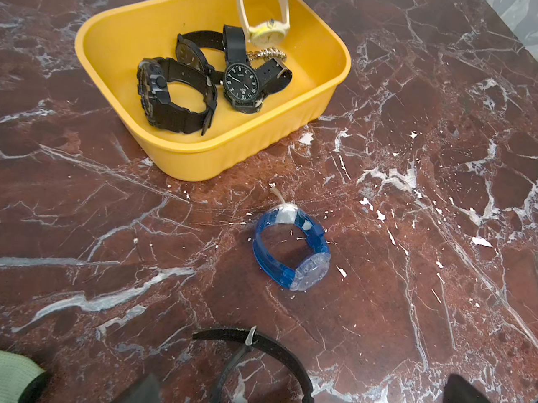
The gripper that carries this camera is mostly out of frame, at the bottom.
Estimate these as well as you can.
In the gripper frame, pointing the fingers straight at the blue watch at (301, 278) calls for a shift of 0.1 inches left and 2.0 inches down.
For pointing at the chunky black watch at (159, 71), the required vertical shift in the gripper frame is up.
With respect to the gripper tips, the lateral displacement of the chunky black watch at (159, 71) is 5.1 inches left.
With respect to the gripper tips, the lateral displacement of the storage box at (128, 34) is 6.7 inches left.
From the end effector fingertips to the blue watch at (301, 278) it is 5.5 inches.
